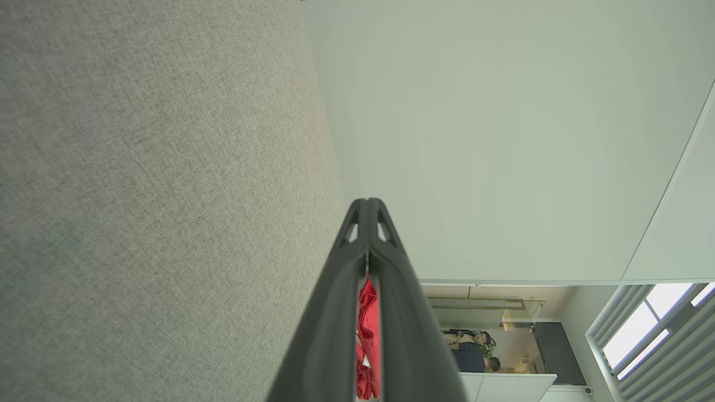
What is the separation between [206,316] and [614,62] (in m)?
0.852

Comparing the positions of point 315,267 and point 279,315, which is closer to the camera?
point 279,315

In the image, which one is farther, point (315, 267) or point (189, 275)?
point (315, 267)

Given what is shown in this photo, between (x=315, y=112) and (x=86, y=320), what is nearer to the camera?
(x=86, y=320)

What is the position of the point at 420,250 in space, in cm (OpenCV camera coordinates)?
(21.6, 21.2, 93.0)

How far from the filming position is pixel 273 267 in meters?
0.233

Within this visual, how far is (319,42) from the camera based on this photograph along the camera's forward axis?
2.074 feet

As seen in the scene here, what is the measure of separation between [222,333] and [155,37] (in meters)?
0.182

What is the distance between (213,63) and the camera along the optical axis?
171mm

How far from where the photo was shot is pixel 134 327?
0.128 metres

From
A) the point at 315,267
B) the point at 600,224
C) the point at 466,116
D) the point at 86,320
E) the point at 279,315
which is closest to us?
the point at 86,320

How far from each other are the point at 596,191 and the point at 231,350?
0.933m

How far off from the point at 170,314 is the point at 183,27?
0.529 feet

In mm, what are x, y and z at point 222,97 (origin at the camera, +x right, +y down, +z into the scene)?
(-90, -61, 178)

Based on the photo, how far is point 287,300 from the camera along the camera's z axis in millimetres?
256

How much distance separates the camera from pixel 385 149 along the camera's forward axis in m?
0.754

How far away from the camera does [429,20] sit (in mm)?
573

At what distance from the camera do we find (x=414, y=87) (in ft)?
2.150

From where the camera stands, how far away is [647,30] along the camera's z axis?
52.7 centimetres

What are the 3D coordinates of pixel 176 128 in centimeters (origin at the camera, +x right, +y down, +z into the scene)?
(-10.0, -3.3, 14.5)

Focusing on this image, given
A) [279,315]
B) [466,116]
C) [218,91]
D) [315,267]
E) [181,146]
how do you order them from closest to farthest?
[181,146]
[218,91]
[279,315]
[315,267]
[466,116]

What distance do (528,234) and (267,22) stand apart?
90.5 cm

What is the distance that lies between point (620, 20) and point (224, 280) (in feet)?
2.718
